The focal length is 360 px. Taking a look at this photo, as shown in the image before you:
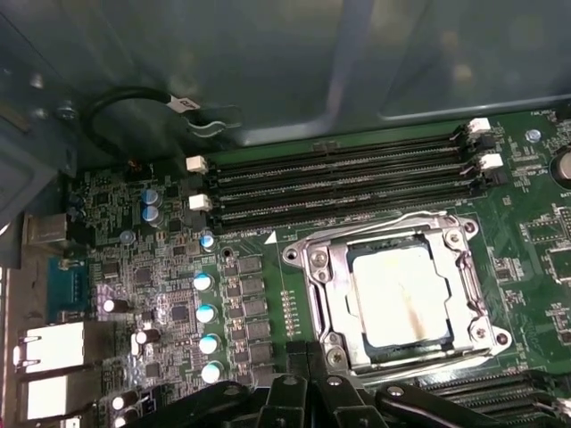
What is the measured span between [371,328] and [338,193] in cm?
7.0

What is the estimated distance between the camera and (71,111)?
0.140 m

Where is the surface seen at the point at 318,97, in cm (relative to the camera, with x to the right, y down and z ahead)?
(1.7, -5.7, 16.8)

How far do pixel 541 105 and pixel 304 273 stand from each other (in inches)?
6.61

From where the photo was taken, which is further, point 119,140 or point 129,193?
point 129,193

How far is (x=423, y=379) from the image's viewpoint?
163mm

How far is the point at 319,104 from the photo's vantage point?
174mm

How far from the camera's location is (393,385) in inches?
4.27

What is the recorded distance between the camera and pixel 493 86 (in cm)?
17.8

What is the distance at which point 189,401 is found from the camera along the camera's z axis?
0.099m

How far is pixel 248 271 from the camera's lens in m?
0.171

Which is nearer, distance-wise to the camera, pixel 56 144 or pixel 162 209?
pixel 56 144

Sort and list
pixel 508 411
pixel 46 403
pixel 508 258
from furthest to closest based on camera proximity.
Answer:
pixel 508 258, pixel 508 411, pixel 46 403

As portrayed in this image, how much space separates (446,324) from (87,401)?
0.163m

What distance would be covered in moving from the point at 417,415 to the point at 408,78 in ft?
0.445

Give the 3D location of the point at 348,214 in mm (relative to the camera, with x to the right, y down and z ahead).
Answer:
(34, -2, 185)

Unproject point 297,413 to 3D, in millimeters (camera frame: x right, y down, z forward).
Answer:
(4, 50, 90)

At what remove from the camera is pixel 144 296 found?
0.174 m

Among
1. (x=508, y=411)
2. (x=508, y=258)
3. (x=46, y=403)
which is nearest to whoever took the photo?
(x=46, y=403)

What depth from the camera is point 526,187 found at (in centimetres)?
19.1

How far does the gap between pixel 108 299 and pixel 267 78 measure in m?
0.129

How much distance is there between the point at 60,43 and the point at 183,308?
0.389 feet

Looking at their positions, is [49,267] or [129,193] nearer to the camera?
[49,267]
